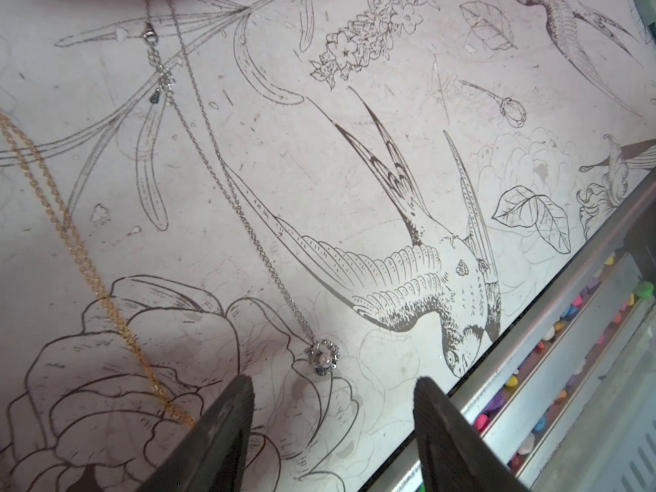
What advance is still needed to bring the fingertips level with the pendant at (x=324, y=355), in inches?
1.3 in.
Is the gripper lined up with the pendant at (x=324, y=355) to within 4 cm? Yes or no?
Yes.
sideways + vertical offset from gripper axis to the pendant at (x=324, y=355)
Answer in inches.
Left: 0.2 in, then down: 0.9 in.
